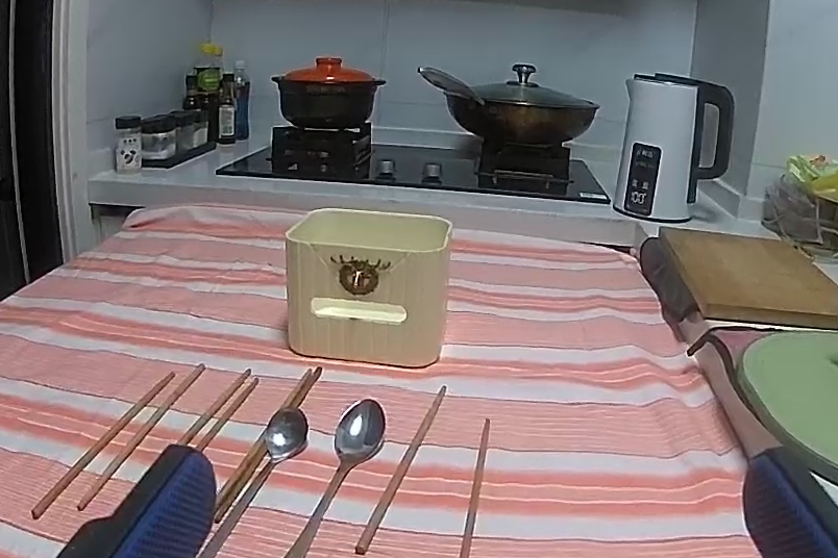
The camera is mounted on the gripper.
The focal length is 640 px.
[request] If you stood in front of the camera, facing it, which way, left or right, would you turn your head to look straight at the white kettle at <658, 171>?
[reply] Left.
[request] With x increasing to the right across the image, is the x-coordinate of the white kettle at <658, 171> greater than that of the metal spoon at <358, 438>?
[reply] Yes.
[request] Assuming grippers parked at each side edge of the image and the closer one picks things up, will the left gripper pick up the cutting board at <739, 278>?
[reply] No.
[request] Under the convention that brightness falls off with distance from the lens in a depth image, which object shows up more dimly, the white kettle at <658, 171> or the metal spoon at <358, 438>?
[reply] The white kettle.
